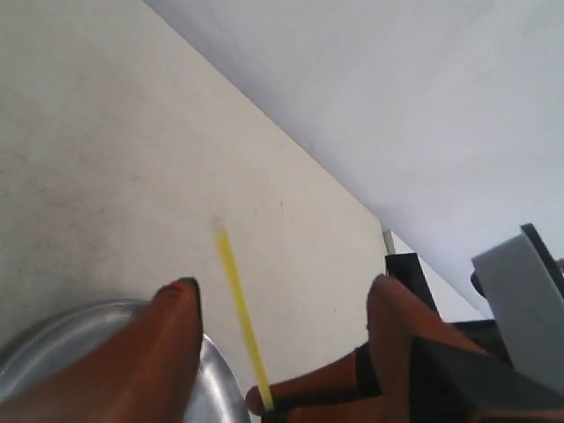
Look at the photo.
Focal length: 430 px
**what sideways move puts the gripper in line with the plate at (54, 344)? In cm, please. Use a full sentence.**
The off-center distance of the plate at (54, 344) from the gripper centerline is 14.9 cm left.

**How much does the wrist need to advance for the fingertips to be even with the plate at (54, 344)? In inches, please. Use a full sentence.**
Along the gripper's pointing direction, the plate at (54, 344) lies ahead of the fingertips by 5.2 in.

